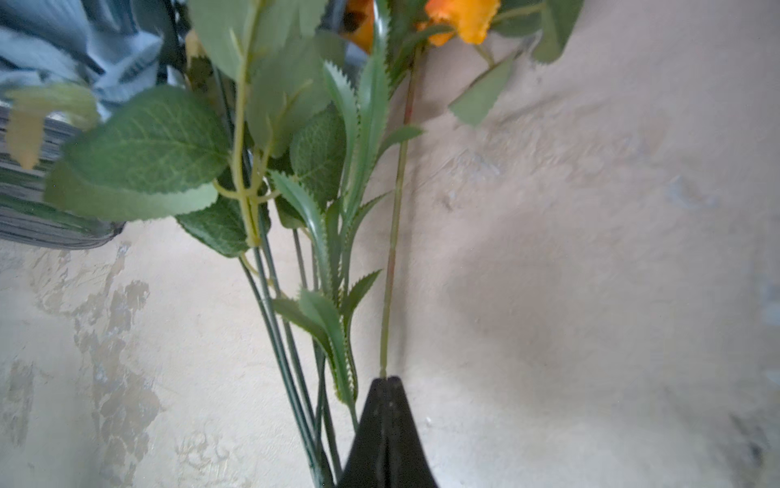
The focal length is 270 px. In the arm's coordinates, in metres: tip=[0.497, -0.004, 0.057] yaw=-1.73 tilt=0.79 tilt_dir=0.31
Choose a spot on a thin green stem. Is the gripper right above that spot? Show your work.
Thin green stem: pixel (399, 173)
Spot straight below the gripper: (420, 374)
Error right in the image: about -0.008 m
Error up in the image: about 0.094 m
Image right, in the arm's axes = (cos(yaw), sin(yaw)) = (cos(-1.73), sin(-1.73)) = (-0.159, -0.987)
Image up, in the arm's axes = (-sin(yaw), cos(yaw)) = (0.987, -0.159)
Move = error right * image right + error up * image up = -0.008 * (-0.159, -0.987) + 0.094 * (0.987, -0.159) = (0.094, -0.007) m
Goal = tip + move = (0.497, -0.004) + (0.094, -0.007) = (0.591, -0.011) m
Length of the move = sqrt(0.094^2 + (-0.007)^2) = 0.094 m
Lined up (within 0.02 m)? 0.094 >= 0.02, so no
